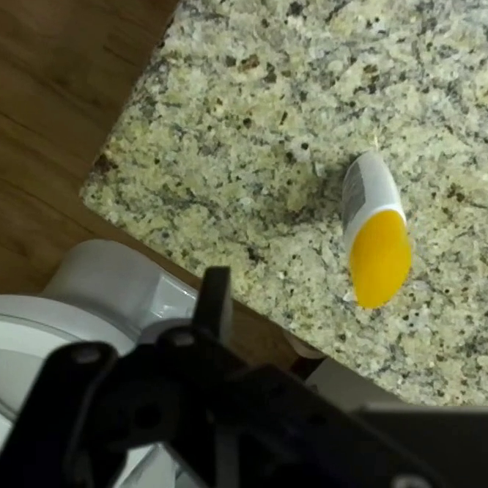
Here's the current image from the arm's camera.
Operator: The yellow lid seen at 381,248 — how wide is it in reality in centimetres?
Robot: 2.8 centimeters.
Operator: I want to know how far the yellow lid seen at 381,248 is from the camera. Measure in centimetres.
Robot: 22.5 centimeters.
